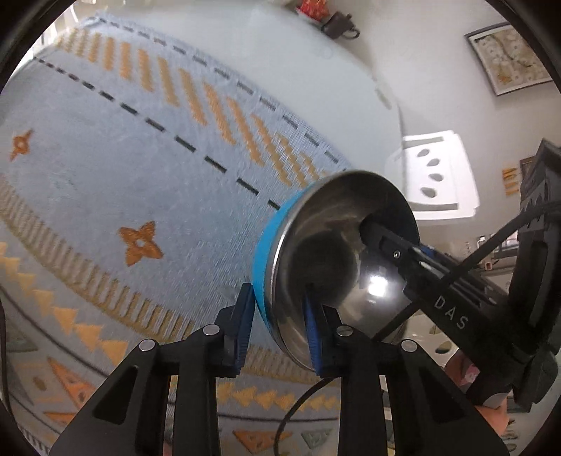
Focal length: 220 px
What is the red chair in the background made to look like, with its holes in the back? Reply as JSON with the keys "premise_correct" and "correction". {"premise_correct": false, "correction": "The chair-like object with holes is white, not red."}
dist the steel bowl at (x=333, y=253) to the pale blue woven mat at (x=140, y=158), in meters? Use a full sentence. The Euclidean distance from the steel bowl at (x=333, y=253) to the pale blue woven mat at (x=140, y=158) measures 0.191 m.
Identify whichever of the spot at (x=211, y=103) and the pale blue woven mat at (x=140, y=158) lies farther from the camera. Use a full sentence. Checking the spot at (x=211, y=103) against the pale blue woven mat at (x=140, y=158), the farther from the camera turns out to be the spot at (x=211, y=103).
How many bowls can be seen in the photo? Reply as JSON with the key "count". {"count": 1}
Estimate depth: the steel bowl at (x=333, y=253). [meters] Use a full sentence. The z-distance from the camera to the steel bowl at (x=333, y=253) is 0.166 m.
Can you see whether the spot at (x=196, y=225) or the spot at (x=398, y=141) is farther from the camera? Use a full sentence. Of the two, the spot at (x=196, y=225) and the spot at (x=398, y=141), the farther is the spot at (x=398, y=141).
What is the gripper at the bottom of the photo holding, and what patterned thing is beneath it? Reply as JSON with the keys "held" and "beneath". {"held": "metal bowl", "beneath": "patterned cloth"}
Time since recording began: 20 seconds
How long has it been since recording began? 20 seconds
